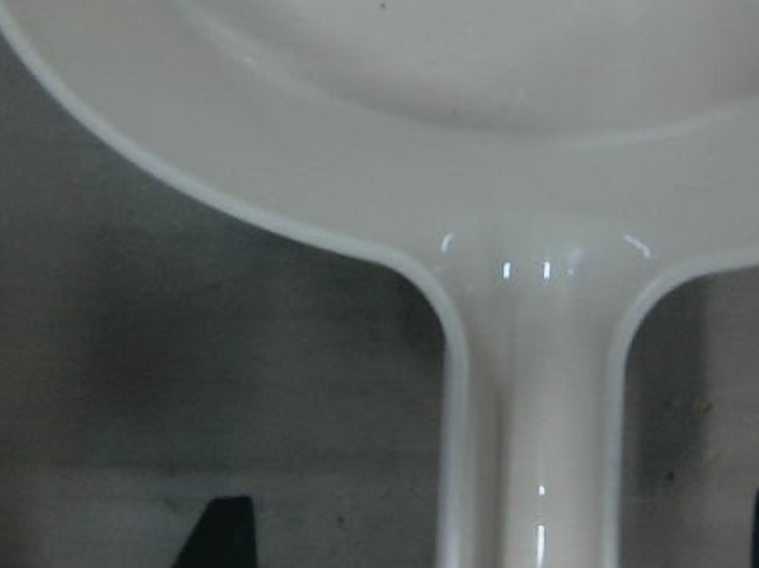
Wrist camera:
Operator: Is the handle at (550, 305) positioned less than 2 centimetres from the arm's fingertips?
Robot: no
